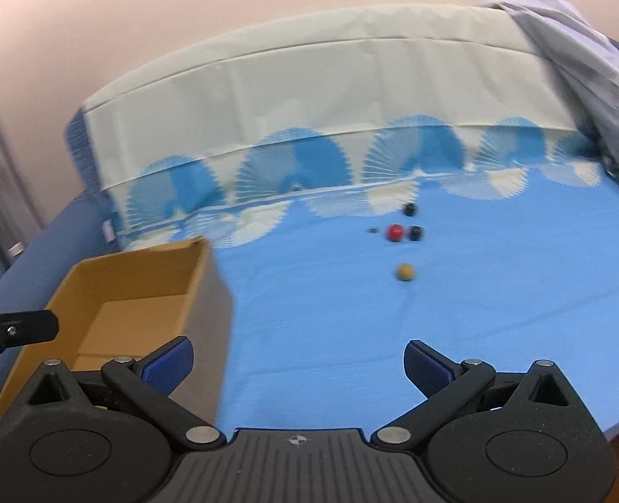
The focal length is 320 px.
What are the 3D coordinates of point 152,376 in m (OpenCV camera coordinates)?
(-0.052, 0.041, 0.093)

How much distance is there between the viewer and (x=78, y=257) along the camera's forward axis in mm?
576

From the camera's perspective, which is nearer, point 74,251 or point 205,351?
point 205,351

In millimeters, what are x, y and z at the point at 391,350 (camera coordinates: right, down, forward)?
(108, 128, 400)

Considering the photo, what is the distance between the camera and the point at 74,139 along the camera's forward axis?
0.649 m

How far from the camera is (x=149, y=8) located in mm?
621

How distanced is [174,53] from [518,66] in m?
0.862

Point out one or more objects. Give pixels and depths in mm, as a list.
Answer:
- brown cardboard box [211,295]: 431 mm
- small red fruit [394,232]: 569 mm
- tan round fruit [405,272]: 494 mm

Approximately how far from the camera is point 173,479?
0.040 metres

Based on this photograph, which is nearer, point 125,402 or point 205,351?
point 125,402

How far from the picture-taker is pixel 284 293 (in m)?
0.526

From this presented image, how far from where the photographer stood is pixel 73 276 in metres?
0.466

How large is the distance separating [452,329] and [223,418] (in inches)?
12.69

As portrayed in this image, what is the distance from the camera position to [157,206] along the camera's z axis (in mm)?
742

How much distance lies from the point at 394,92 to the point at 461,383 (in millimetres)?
728

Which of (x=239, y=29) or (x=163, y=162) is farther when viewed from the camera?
(x=163, y=162)

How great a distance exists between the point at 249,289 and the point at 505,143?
0.728 m

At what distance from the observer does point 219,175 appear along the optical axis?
2.362 feet
